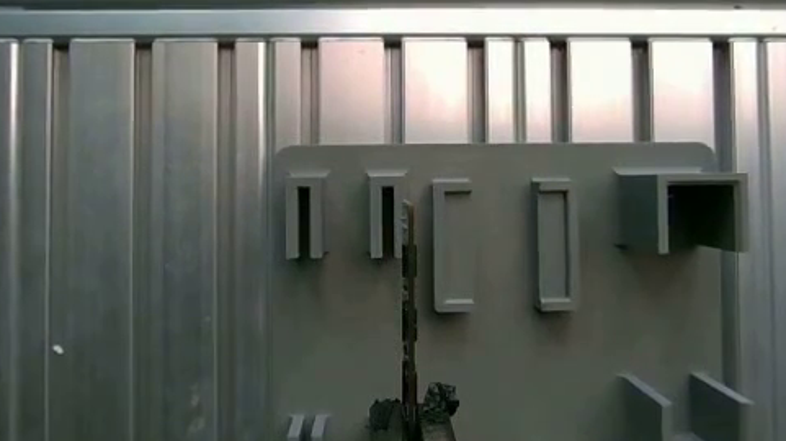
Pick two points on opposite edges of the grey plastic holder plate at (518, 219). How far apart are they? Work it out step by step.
Physical size ~ 20.9 cm
Edge pixels: (272, 308), (719, 299)
Size in the image = sqrt((719 - 272)**2 + (308 - 299)**2) = 447 px
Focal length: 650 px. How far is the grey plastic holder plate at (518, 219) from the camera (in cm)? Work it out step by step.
Depth = focal length * physical size / size in the image = 650 * 20.9 / 447 = 30.4 cm
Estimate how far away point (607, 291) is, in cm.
30.0
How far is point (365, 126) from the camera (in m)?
0.31
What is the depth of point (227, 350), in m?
0.30
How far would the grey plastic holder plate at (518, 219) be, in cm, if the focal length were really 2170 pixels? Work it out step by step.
Depth = focal length * physical size / size in the image = 2170 * 20.9 / 447 = 101.5 cm
